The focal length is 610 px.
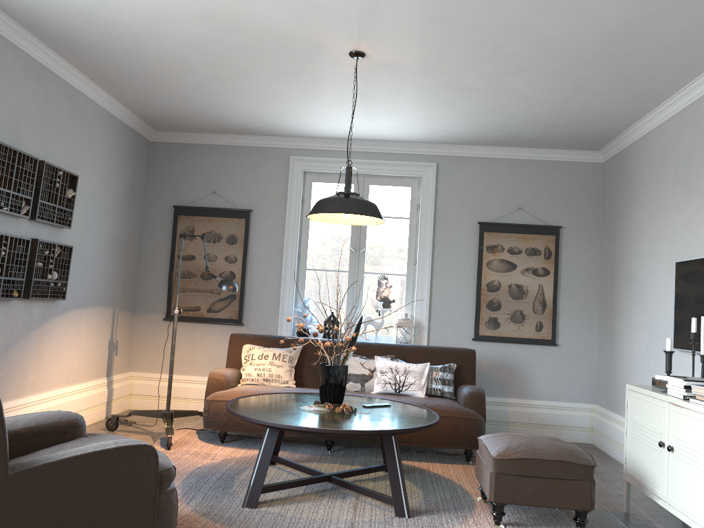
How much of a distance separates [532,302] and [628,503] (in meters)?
2.37

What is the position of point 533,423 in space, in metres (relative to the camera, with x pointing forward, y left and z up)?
(5.67, -1.69, -1.52)

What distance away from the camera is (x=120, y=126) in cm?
546

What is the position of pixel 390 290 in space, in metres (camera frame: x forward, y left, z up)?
(5.93, -0.38, -0.30)

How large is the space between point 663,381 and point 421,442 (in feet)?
5.57

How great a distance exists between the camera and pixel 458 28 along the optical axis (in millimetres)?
3481

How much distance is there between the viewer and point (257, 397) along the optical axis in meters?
4.00

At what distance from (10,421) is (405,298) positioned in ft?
12.6

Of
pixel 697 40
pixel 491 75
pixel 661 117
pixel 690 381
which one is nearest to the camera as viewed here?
pixel 690 381

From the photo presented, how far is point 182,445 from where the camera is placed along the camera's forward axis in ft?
14.7

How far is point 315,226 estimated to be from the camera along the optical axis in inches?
237

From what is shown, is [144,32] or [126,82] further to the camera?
[126,82]

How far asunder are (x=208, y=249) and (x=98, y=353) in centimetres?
139

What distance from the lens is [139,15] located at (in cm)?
357

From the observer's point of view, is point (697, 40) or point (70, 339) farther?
point (70, 339)

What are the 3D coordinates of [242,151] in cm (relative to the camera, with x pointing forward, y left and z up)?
(607, 109, 108)

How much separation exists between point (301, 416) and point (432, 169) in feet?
10.7

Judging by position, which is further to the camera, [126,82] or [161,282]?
[161,282]

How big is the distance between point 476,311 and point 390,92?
2304mm

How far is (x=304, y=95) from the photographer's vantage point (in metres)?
4.75

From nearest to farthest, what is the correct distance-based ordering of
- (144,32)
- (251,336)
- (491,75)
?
(144,32), (491,75), (251,336)

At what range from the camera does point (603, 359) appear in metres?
5.56

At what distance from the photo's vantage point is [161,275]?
6019 mm
